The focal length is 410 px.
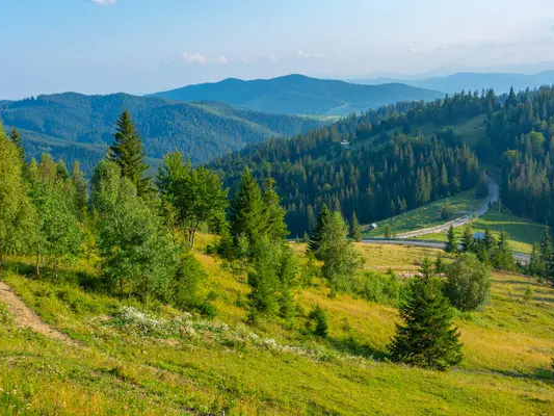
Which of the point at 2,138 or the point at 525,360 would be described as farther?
the point at 525,360

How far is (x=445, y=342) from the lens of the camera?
34.7m

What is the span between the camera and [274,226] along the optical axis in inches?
2219

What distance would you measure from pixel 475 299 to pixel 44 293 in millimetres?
54202

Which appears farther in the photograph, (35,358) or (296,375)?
(296,375)

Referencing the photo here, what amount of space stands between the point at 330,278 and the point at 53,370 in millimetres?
43576

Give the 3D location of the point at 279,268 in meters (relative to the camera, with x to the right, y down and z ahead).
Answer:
(0.23, 6.45, 43.88)

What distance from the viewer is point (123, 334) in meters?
24.4

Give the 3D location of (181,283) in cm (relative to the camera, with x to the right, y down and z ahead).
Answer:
(-770, 608, 3360)

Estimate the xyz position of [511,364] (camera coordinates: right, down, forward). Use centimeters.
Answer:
(2394, 1595, 4165)

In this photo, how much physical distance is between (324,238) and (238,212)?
13348 mm

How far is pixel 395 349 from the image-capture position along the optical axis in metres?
35.6

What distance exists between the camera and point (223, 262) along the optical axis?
48.5 meters

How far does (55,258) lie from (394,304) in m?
42.5

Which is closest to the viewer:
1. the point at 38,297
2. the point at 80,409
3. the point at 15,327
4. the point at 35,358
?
the point at 80,409

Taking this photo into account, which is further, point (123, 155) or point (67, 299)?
point (123, 155)

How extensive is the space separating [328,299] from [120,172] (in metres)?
29.9

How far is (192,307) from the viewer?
112 ft

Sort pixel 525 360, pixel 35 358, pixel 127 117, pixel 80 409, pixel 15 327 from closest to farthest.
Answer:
1. pixel 80 409
2. pixel 35 358
3. pixel 15 327
4. pixel 525 360
5. pixel 127 117

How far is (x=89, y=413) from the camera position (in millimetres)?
10782

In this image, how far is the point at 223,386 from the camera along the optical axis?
726 inches

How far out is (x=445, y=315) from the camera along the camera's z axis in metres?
35.3

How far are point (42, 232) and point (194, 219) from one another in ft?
74.1
